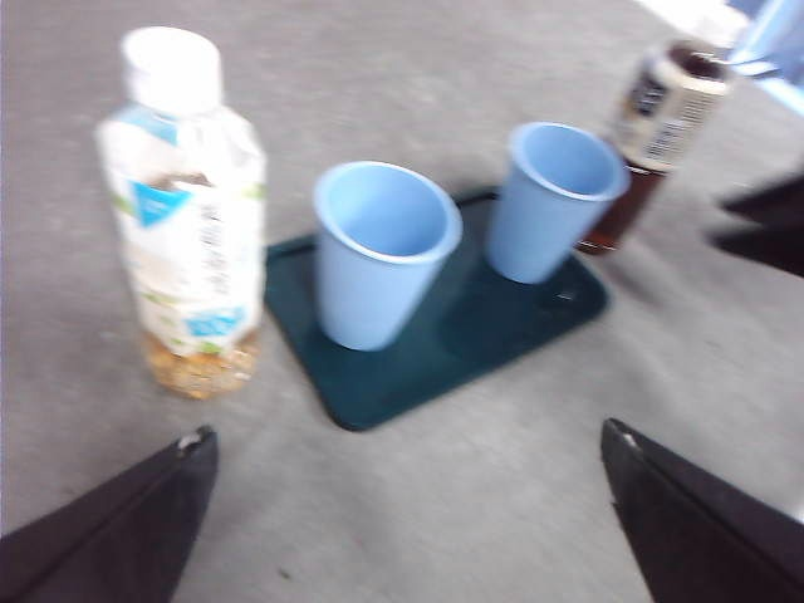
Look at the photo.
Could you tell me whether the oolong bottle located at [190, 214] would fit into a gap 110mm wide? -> Yes
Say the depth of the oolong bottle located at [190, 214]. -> 23.2cm
